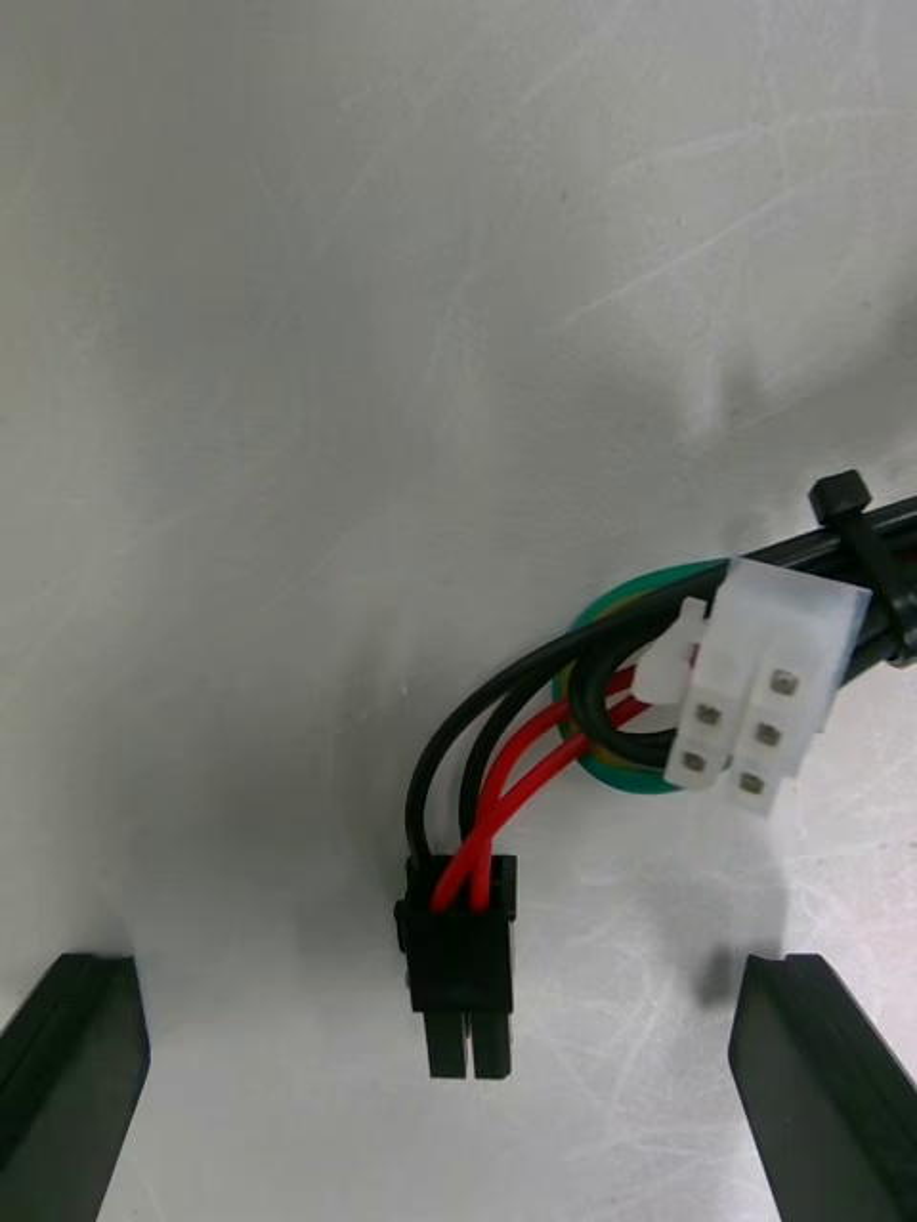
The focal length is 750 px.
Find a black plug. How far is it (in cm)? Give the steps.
Position in the image: (457, 969)
Edges: (407, 967), (511, 967)
Span in the image = 511 - 407 = 104 px
True span: about 1.2 cm
Depth = focal length * true span / span in the image = 750 * 1.2 / 104 = 8.7 cm
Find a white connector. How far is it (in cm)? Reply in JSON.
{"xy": [768, 663], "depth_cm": 5.5}
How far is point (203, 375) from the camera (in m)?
0.08
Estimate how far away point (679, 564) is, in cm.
8.8
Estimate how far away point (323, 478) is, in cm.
8.2
